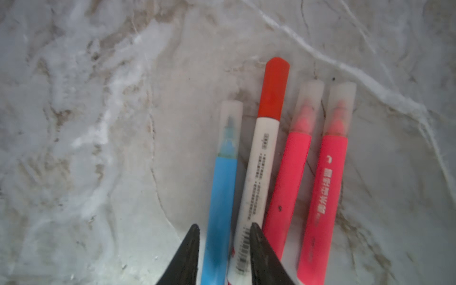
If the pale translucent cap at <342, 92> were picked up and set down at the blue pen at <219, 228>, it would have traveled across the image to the left.
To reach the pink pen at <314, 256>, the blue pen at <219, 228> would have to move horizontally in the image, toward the right.
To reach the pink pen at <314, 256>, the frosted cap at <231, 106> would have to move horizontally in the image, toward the right.
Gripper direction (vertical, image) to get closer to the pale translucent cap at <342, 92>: up.
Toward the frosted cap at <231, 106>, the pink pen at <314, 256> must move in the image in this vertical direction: up.
